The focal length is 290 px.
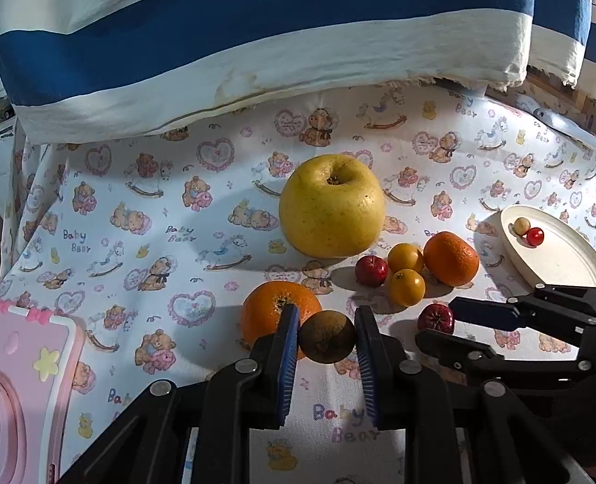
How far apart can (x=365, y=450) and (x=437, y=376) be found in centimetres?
9.2

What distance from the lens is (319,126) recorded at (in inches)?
9.41

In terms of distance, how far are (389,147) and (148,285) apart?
9.74 inches

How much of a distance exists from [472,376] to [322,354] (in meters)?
0.076

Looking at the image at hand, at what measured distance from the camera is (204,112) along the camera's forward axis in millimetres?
161

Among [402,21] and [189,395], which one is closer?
[189,395]

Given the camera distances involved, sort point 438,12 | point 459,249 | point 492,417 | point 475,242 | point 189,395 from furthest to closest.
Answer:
1. point 475,242
2. point 459,249
3. point 438,12
4. point 189,395
5. point 492,417

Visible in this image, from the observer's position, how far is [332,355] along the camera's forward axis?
11.1 centimetres

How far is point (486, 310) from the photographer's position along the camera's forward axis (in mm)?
153

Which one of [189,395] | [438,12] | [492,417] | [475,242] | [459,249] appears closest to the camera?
[492,417]

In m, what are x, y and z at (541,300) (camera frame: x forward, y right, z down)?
(0.129, 0.154, 0.039)

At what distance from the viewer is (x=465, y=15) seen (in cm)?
10.3

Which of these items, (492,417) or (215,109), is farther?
(215,109)

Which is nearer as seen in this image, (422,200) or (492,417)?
(492,417)

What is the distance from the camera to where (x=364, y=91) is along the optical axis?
0.715ft

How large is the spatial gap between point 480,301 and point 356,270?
9.7 centimetres

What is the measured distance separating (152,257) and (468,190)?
342 millimetres

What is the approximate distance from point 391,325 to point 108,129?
0.781 feet

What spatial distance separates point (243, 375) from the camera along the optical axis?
2.96 inches

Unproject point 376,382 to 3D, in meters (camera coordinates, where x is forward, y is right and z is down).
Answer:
(0.072, 0.022, 0.040)

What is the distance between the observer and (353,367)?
0.538ft

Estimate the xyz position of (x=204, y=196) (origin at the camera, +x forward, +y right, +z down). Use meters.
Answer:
(0.265, -0.092, -0.044)

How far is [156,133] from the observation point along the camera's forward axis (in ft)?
0.532
